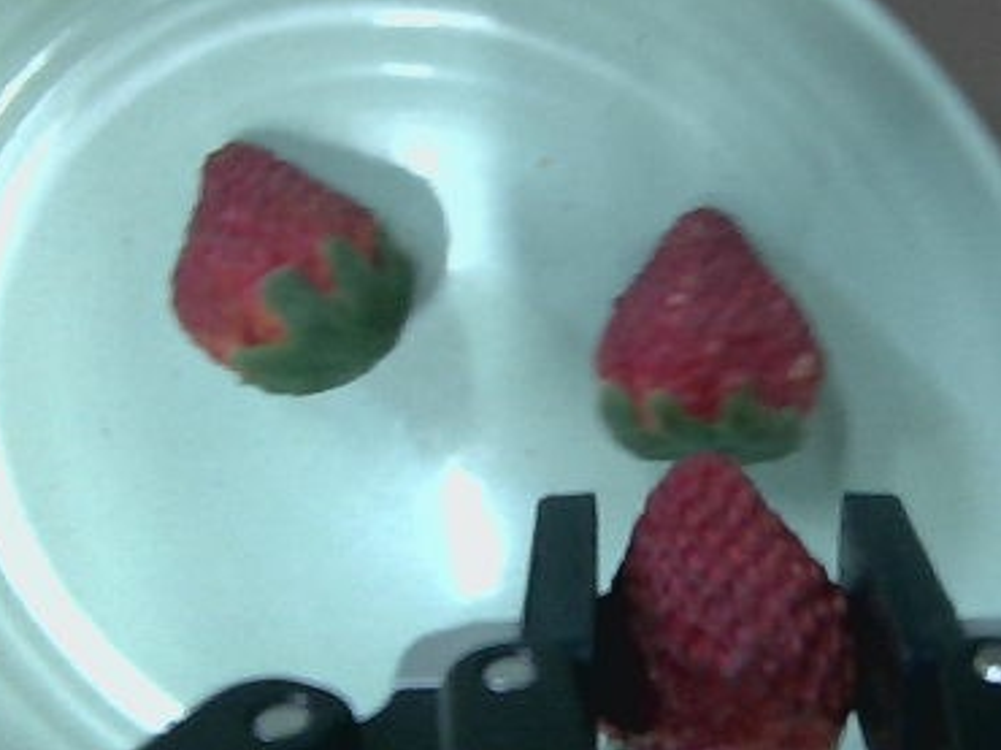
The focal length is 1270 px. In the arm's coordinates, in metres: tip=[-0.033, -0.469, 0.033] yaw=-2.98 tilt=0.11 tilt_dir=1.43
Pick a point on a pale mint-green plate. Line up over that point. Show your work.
Pale mint-green plate: at (31, 526)
Where the gripper would land: (724, 578)
Gap right in the image ≈ -0.112 m
Gap up in the image ≈ -0.014 m, ignoring height (the point only appears above the landing spot because of the viewpoint)
Image right, in the arm's axes = (cos(yaw), sin(yaw)) = (cos(-2.98), sin(-2.98)) = (-0.987, -0.161)
Image up, in the arm's axes = (-sin(yaw), cos(yaw)) = (0.161, -0.987)
Move = gap right × image right + gap up × image up = -0.112 × (-0.987, -0.161) + (-0.014) × (0.161, -0.987) = (0.108, 0.032) m
New position = tip + move = (-0.033, -0.469) + (0.108, 0.032) = (0.075, -0.437) m
Distance to move = √(0.108² + 0.032²) = 0.113 m
Lined up before the move (within 0.02 m)? 0.113 ≥ 0.02, so no
